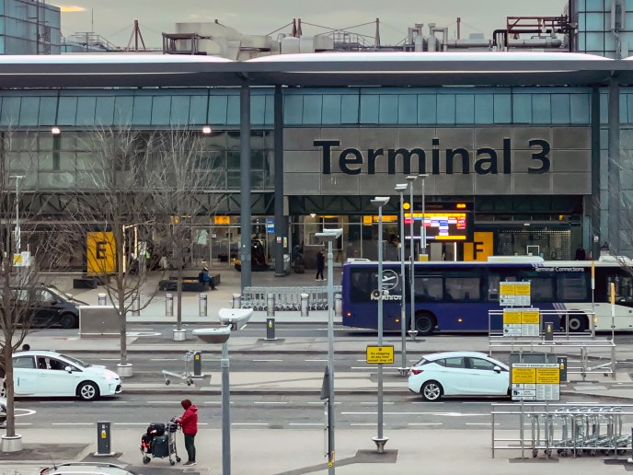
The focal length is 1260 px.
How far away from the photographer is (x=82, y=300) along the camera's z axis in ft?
223

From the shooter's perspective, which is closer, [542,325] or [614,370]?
[614,370]

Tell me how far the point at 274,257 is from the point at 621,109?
72.4 ft

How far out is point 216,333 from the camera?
650 inches

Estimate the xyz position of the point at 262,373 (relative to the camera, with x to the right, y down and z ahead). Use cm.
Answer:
(-179, 451, 4191)

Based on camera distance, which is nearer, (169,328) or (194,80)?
(169,328)

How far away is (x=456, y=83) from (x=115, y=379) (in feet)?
129

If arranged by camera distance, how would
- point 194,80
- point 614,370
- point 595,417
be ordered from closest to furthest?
point 595,417, point 614,370, point 194,80

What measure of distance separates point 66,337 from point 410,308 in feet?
46.3

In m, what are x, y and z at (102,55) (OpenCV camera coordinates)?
(-11.95, -10.15, 71.04)

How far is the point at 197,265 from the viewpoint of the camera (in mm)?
78228

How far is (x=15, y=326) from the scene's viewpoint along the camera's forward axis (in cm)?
3130

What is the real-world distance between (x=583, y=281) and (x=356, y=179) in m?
24.8

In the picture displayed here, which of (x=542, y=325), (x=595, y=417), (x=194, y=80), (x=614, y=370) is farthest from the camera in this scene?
(x=194, y=80)

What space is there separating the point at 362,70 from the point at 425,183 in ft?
38.2

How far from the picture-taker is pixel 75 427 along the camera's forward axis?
3280cm

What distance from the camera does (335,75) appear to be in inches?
2660

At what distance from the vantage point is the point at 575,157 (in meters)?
72.8

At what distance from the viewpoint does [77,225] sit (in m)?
67.8

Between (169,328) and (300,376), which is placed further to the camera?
(169,328)

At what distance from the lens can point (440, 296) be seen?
168 ft

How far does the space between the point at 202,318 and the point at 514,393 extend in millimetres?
26271

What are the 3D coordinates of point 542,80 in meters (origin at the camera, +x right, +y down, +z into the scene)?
(12.52, -8.70, 69.60)
